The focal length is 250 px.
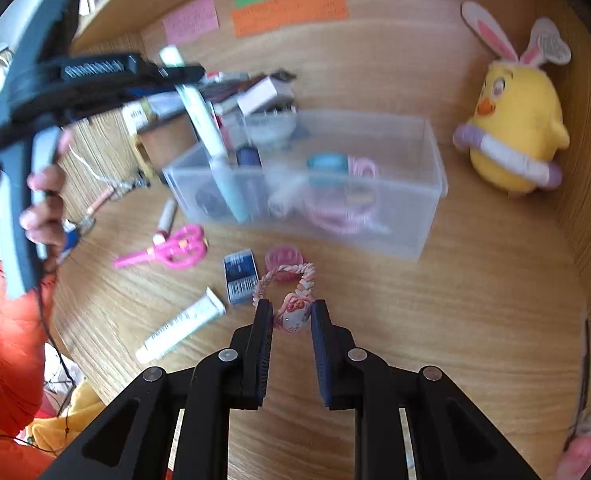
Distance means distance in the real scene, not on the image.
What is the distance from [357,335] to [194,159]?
246 mm

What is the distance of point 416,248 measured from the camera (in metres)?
0.183

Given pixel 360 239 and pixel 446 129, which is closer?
pixel 360 239

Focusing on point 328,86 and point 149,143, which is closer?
point 149,143

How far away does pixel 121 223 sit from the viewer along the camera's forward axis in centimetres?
32.4

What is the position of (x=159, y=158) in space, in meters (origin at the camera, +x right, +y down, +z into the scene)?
(-0.214, -0.131, 0.333)

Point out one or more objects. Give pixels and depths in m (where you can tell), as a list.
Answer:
- wooden desk [472,301]: 0.152 m
- white squeeze tube [182,325]: 0.167 m
- pink-and-white braided hair tie [289,286]
- small dark blue box [240,276]: 0.201 m

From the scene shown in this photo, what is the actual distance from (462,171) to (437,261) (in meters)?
0.184

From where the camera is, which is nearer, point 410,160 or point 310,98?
point 410,160

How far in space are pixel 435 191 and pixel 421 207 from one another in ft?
0.058

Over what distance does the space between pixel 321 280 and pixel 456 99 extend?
0.359m

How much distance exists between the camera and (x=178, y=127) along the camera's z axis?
31.7 cm

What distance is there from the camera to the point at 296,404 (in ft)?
0.416

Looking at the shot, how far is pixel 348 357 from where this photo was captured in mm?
75

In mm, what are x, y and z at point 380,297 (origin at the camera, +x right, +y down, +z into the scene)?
(64, 42, 174)

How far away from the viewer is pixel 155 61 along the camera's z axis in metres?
0.399

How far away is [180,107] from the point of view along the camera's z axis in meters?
0.336

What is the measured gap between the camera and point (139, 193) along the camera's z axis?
38.8cm
